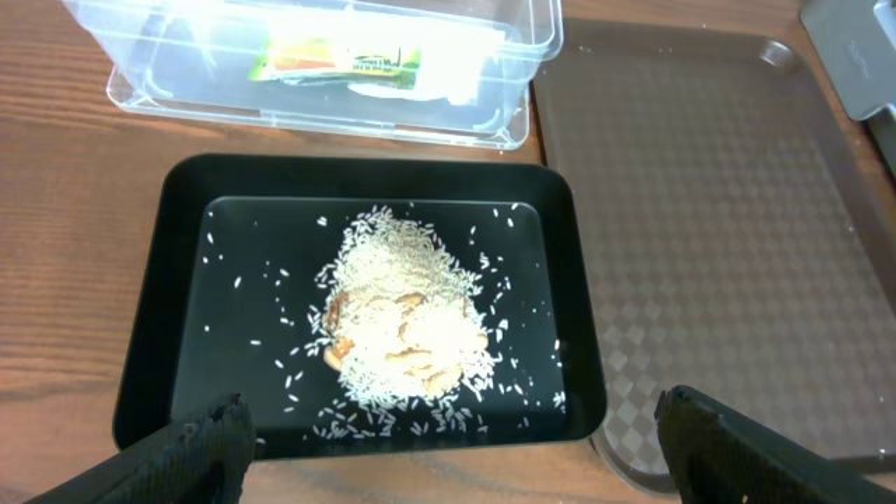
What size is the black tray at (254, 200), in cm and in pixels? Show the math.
Real size ≈ 27.1 cm
Opposite edges: (141, 304), (591, 317)
Size in pixels = sqrt((591 - 141)^2 + (317 - 304)^2) = 450 px
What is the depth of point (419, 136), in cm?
36.8
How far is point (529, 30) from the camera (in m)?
0.316
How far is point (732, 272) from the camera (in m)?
0.363
